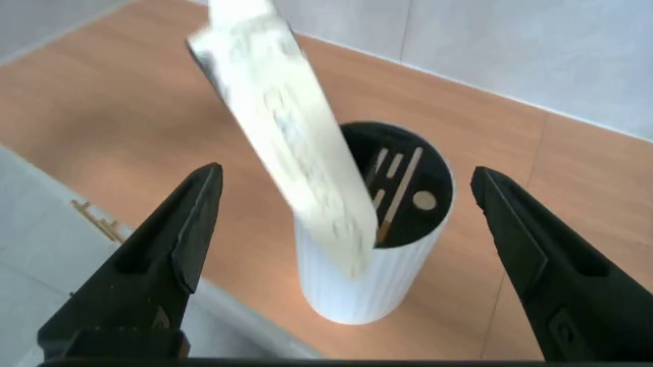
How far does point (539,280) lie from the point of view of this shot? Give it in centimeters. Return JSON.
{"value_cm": 8.4}

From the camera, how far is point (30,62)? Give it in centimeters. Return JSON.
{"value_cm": 83.7}

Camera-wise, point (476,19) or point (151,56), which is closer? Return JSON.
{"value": "point (476,19)"}

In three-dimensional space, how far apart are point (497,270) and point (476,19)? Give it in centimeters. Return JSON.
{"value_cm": 46.1}

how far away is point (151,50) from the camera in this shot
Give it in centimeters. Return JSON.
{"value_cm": 86.3}

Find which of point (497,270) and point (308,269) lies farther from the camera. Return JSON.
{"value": "point (497,270)"}

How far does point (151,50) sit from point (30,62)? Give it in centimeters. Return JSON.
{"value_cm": 29.7}

